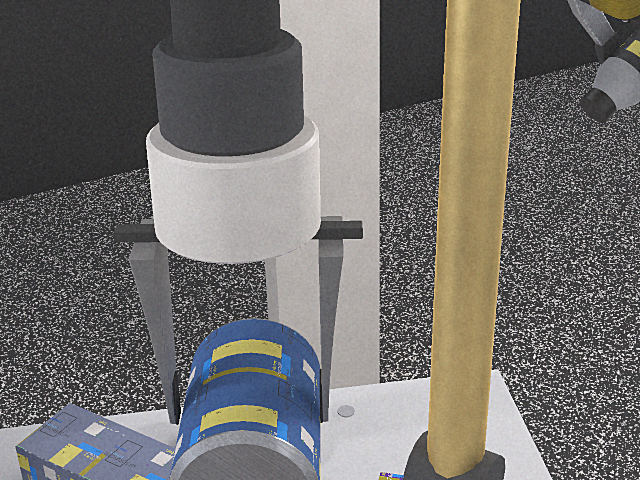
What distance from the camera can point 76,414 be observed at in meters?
1.018

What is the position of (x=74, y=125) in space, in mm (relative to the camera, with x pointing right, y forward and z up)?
(-744, 3222, 347)

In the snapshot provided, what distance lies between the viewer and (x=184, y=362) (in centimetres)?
250.1

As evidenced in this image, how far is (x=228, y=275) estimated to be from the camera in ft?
9.272

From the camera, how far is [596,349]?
250.0cm

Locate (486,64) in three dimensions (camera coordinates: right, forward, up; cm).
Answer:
(9.5, 60.4, 10.0)

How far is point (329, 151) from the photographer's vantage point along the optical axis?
204.2 centimetres

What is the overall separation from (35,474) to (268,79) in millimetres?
655

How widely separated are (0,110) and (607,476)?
1.982 meters

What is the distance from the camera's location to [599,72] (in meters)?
0.938

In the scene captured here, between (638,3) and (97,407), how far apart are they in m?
1.782

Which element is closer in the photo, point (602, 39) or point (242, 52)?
point (242, 52)

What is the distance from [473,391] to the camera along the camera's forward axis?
0.719 metres

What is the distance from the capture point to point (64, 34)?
308.2 cm

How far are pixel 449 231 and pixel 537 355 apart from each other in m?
1.892

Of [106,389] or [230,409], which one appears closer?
[230,409]

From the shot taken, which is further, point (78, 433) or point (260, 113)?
point (78, 433)
